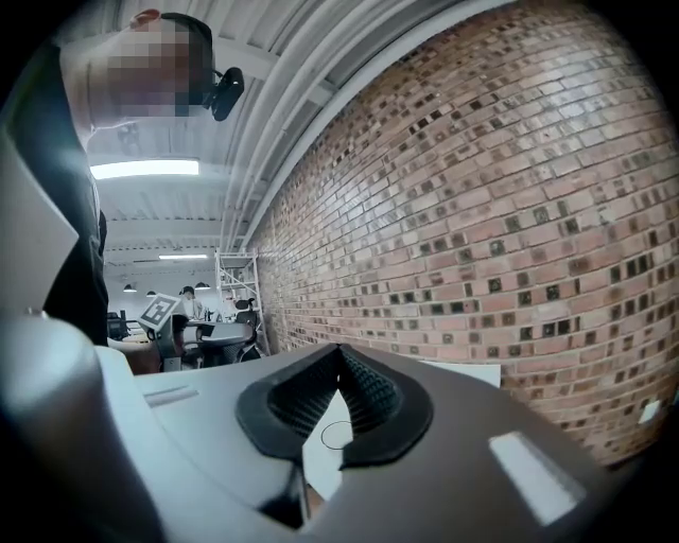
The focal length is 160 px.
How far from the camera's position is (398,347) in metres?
0.693

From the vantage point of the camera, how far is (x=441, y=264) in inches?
21.61

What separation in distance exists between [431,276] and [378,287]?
0.266 meters

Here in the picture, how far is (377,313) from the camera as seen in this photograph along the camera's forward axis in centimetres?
78.3

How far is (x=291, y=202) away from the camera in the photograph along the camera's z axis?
1451 millimetres

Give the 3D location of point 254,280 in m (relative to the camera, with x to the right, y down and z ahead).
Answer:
(-1.420, 0.211, 2.433)

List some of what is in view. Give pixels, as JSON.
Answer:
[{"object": "table", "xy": [467, 374]}]

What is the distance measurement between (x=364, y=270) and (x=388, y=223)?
0.273 m

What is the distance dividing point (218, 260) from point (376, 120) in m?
2.474

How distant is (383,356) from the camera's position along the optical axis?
0.294ft

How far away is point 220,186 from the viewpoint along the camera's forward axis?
2010 millimetres

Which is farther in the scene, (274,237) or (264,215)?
(264,215)

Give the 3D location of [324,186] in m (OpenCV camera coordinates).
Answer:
(-0.120, -0.579, 1.065)

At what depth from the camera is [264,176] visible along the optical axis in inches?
82.61

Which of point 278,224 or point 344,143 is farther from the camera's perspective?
point 278,224

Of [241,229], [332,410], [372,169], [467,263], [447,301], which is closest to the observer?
[332,410]

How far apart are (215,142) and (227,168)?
0.462 m

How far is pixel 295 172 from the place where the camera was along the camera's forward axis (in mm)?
1394
